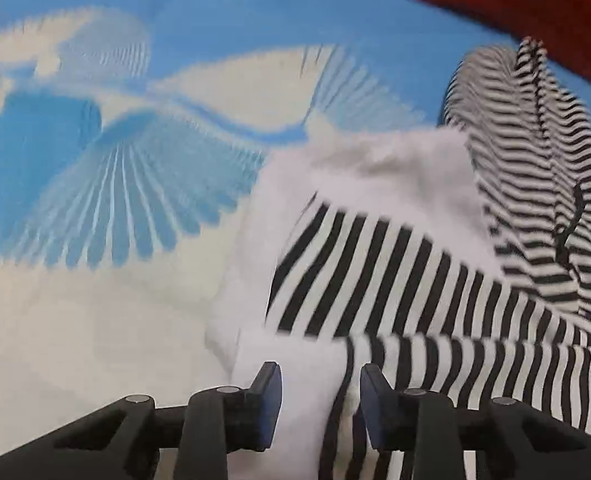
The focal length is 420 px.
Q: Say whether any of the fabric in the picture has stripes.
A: Yes, it does.
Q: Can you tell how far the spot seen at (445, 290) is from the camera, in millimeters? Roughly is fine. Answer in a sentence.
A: In this image, the depth of the spot seen at (445, 290) is roughly 257 millimeters.
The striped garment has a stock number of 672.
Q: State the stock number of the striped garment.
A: 672
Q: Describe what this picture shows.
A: Two black gripper fingers are at the bottom edge, in front of a black-and-white striped garment with plain white parts, lying on a blue and cream surface with fan-shaped patterns.
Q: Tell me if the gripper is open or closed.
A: Open.
